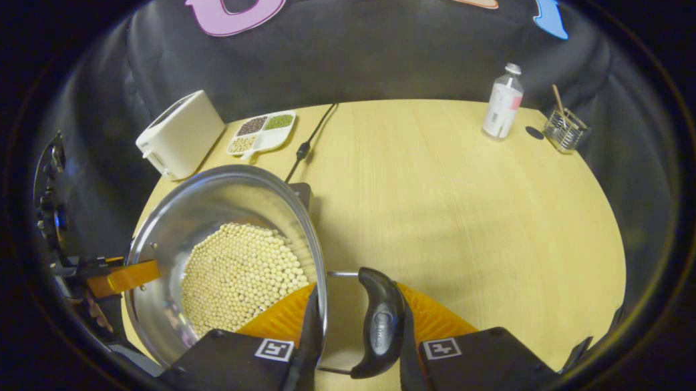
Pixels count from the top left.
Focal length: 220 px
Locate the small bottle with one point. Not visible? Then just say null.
(503, 102)
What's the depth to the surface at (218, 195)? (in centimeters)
It's 20.5 cm away.
